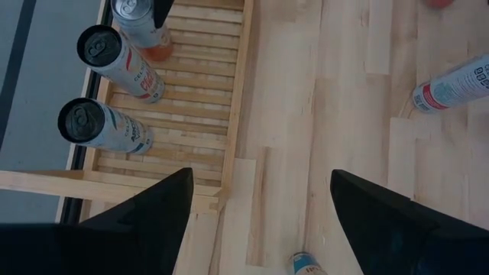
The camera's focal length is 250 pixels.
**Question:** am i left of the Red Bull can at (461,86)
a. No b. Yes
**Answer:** b

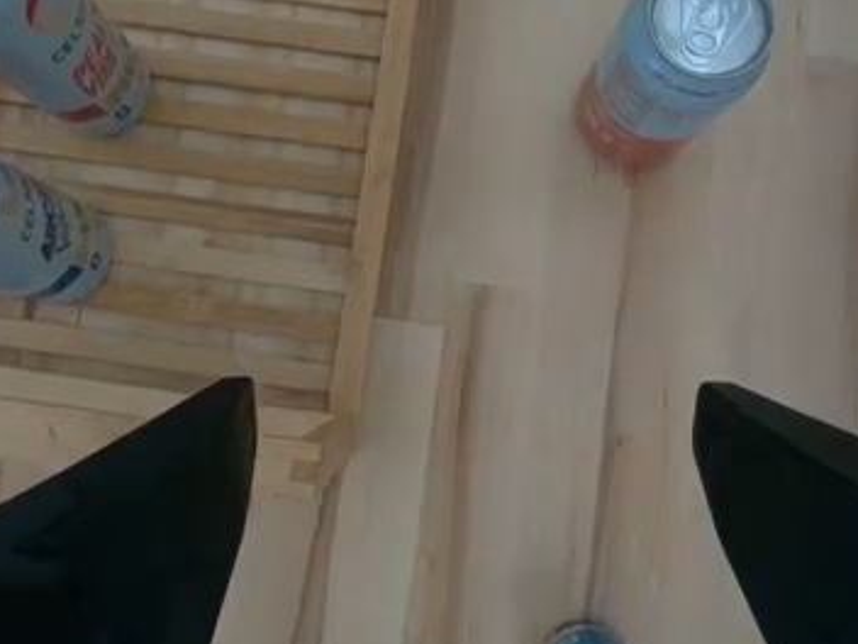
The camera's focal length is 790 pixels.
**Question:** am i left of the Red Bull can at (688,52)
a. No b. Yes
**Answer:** b

